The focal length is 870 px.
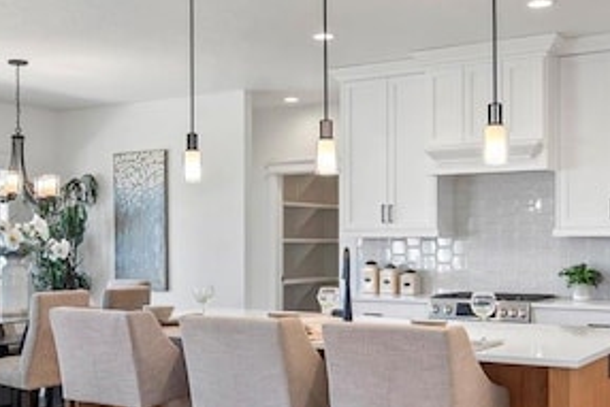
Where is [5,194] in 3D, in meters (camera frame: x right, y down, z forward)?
(-2.16, -0.06, 6.31)

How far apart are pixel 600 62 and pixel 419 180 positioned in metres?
1.45

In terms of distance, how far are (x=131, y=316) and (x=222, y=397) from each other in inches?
21.1

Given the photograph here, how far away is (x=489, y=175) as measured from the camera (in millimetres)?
6419

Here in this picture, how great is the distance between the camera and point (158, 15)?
5.25m

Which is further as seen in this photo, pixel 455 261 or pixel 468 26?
pixel 455 261

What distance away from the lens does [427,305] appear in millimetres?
6097

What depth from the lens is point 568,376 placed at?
2.88 m

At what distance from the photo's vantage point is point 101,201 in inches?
337

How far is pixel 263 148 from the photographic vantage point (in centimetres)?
850

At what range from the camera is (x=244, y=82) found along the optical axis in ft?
23.9

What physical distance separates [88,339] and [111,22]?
2407 millimetres

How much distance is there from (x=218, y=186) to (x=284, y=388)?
474 centimetres

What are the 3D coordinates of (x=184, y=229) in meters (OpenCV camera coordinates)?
(-1.11, 0.24, 8.03)

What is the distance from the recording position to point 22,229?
7.24 metres

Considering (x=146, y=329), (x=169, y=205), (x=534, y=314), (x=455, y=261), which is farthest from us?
(x=169, y=205)

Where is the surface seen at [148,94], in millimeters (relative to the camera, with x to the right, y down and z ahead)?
(-1415, -975, 7939)

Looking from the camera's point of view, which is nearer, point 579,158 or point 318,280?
point 579,158

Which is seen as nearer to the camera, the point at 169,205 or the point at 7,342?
the point at 7,342

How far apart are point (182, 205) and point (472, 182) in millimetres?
2840

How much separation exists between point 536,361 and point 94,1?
10.8 ft

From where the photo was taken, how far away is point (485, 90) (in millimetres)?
5918

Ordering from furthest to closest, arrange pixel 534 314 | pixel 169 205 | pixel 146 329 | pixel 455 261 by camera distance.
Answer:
pixel 169 205
pixel 455 261
pixel 534 314
pixel 146 329
